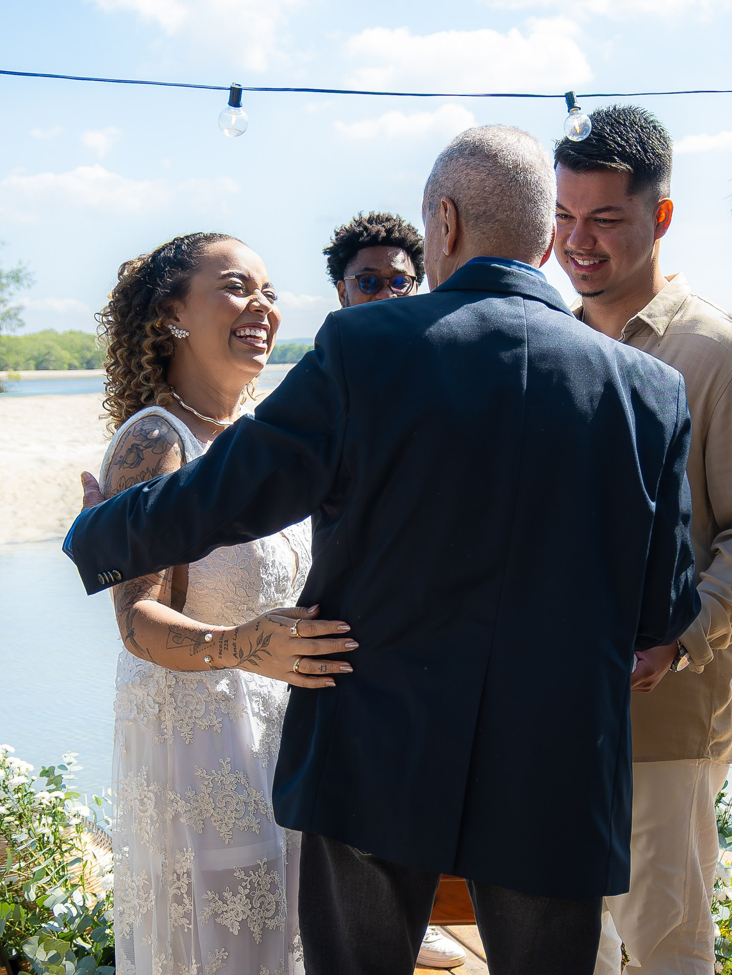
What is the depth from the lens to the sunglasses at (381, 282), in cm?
397.0
